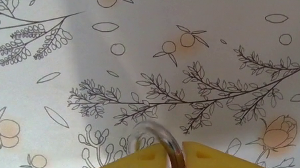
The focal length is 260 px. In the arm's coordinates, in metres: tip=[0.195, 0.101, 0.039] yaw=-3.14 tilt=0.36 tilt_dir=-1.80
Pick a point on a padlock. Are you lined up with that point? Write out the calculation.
Padlock: at (152, 129)
Spot straight below the gripper: (169, 126)
Offset right in the picture ≈ -0.008 m
Offset up in the picture ≈ -0.001 m
Picture right, in the arm's axes = (cos(yaw), sin(yaw)) = (cos(-3.14), sin(-3.14)) = (-1.000, -0.002)
Picture up, in the arm's axes = (-sin(yaw), cos(yaw)) = (0.002, -1.000)
Move = offset right × picture right + offset up × picture up = -0.008 × (-1.000, -0.002) + (-0.001) × (0.002, -1.000) = (0.008, 0.001) m
Target = tip + move = (0.195, 0.101) + (0.008, 0.001) = (0.203, 0.102) m
Distance to move = √(0.008² + 0.001²) = 0.008 m
Lined up (within 0.02 m)? 0.008 < 0.02, so yes
